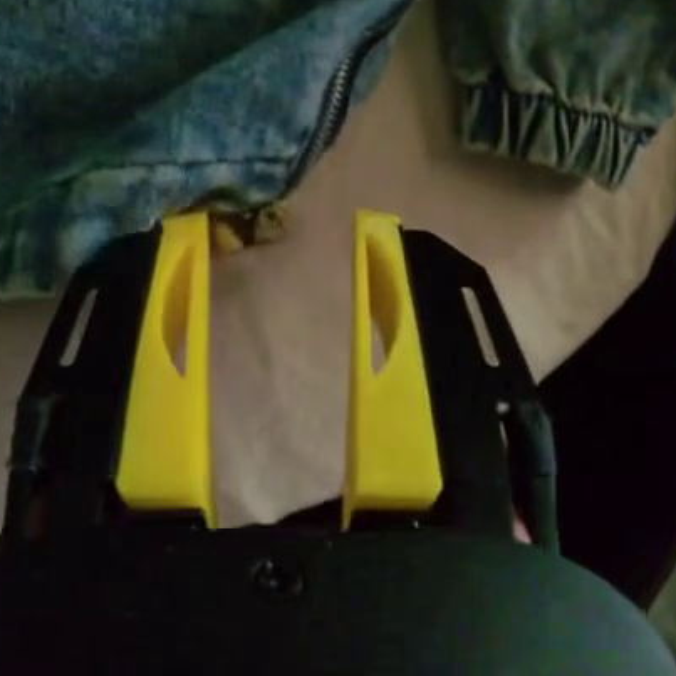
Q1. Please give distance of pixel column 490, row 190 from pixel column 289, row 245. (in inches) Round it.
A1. 4

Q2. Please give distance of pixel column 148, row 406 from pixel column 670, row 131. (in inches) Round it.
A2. 12

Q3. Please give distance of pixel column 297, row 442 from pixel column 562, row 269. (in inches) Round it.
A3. 6

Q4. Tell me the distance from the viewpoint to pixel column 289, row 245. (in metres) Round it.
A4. 0.20

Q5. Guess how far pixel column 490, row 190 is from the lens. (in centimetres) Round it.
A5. 21

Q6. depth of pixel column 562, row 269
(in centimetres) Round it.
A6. 24

